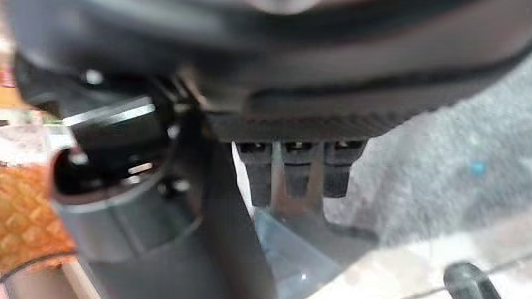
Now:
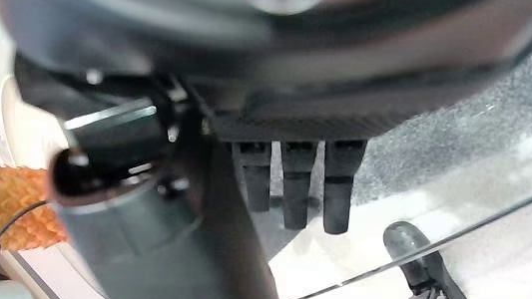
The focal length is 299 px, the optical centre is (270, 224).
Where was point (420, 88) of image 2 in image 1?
on the gripper
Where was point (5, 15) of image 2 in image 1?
on the gripper
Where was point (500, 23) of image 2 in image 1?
on the gripper
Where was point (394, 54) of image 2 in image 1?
on the gripper
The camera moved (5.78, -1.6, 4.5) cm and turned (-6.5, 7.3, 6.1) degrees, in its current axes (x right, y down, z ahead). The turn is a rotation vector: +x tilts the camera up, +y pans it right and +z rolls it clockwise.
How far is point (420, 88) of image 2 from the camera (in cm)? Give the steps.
Match in image 1: it moves with the camera, so can't triangulate
Depth ≈ 5.1 cm
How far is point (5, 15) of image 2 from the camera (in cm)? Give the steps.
Match in image 1: it moves with the camera, so can't triangulate
Depth ≈ 3.9 cm
